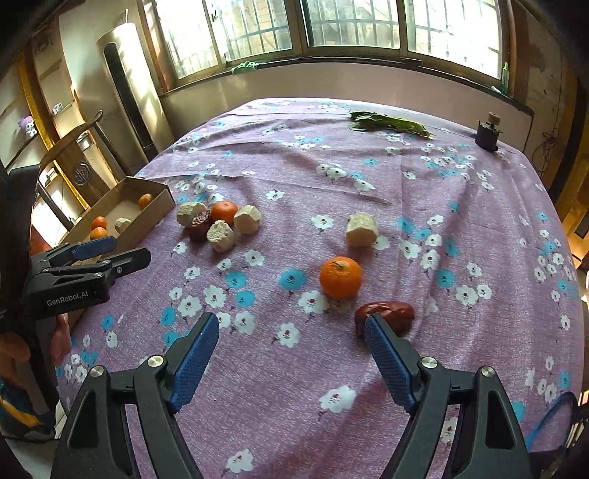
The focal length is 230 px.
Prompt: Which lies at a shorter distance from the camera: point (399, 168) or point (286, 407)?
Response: point (286, 407)

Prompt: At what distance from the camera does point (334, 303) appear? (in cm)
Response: about 19 cm

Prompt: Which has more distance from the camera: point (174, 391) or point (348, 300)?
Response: point (348, 300)

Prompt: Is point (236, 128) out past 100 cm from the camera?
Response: no

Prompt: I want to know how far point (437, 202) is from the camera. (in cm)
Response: about 24 cm

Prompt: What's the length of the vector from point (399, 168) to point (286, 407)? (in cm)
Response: about 33 cm

